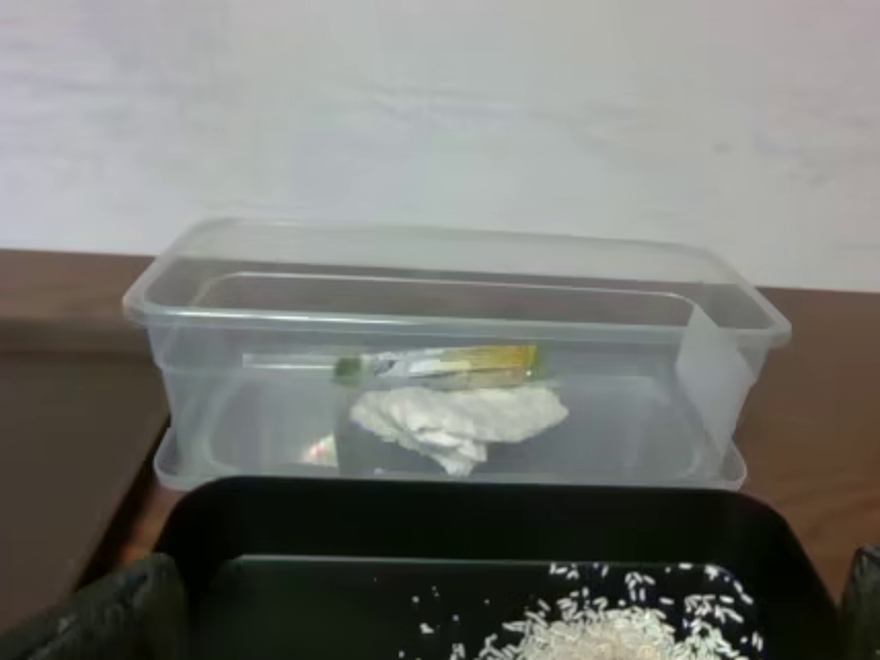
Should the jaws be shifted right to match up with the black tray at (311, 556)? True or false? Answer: false
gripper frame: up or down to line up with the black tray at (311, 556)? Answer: down
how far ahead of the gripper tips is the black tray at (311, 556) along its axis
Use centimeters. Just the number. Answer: 17.6
